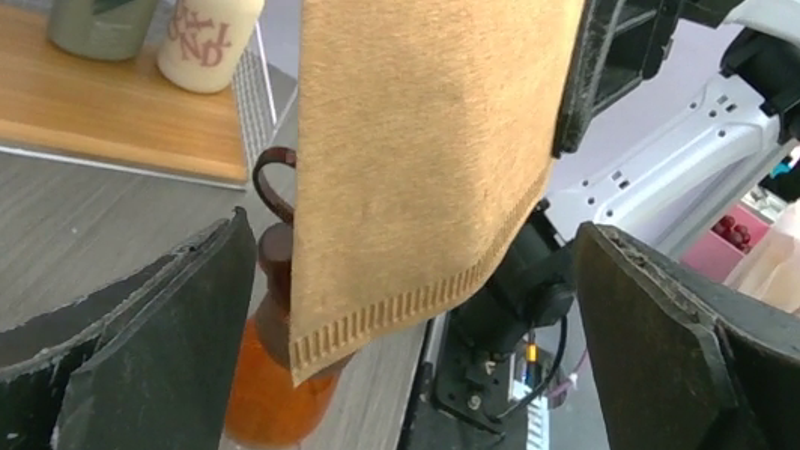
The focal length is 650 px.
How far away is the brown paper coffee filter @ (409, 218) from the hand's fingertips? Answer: 3.3 centimetres
